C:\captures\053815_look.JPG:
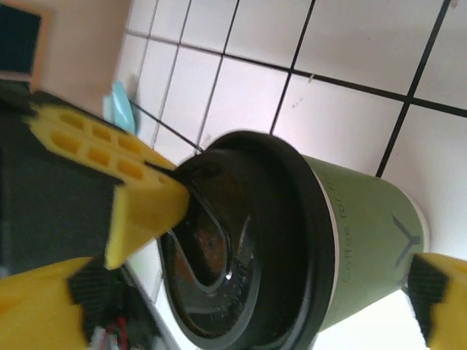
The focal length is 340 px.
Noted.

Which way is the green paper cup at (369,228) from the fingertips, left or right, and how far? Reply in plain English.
The lateral move that lines the hand up with the green paper cup at (369,228) is 1.7 inches right.
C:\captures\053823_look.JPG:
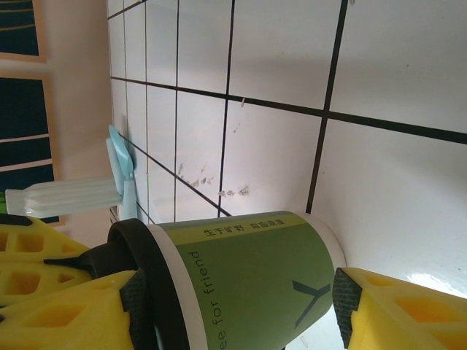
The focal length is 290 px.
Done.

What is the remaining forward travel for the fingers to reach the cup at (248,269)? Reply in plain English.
Looking down the gripper's axis, the fingertips are behind the cup at (248,269) by 0.8 inches.
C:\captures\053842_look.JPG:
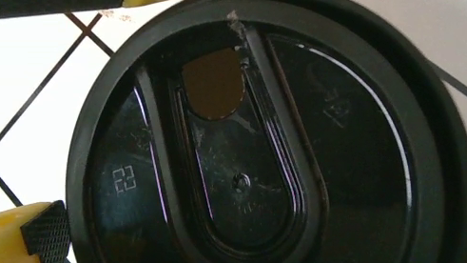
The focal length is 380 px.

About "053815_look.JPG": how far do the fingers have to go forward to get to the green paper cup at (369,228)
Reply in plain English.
The fingertips would draw even with the green paper cup at (369,228) after a forward move of 1.2 inches.
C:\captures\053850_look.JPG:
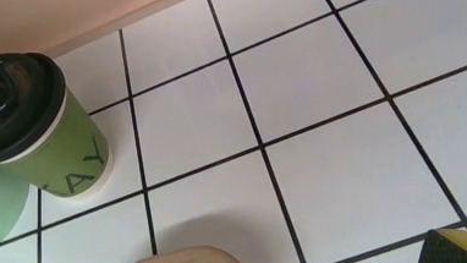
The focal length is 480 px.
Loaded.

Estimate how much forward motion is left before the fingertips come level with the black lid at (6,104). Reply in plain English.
Moving straight along its axis, the tool tip reaches the level of the black lid at (6,104) after 8.6 inches.
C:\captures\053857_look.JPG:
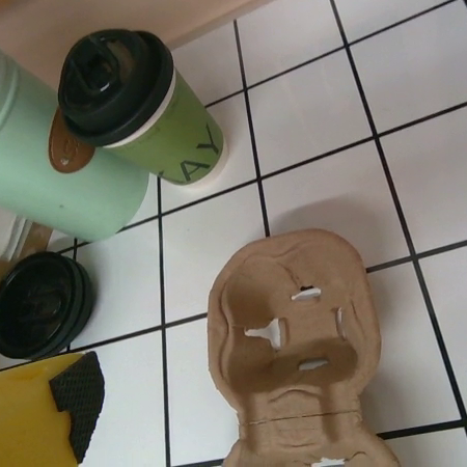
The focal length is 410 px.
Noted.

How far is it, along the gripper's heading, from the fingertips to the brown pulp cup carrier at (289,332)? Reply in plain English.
Only counting the approach direction, the brown pulp cup carrier at (289,332) is forward of the fingertip plane by 6.0 inches.
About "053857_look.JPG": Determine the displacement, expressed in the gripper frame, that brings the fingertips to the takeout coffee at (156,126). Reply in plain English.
In gripper coordinates, the offset from the fingertips to the takeout coffee at (156,126) is 3.6 inches left, 0.3 inches up and 8.1 inches forward.
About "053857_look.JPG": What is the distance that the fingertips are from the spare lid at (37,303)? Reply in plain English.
The spare lid at (37,303) is located 13.2 inches from the end effector's fingertips.
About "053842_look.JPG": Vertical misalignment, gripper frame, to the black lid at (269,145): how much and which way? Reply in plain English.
The gripper's vertical error to the black lid at (269,145), expressed in its own frame, is 1.0 inches up.
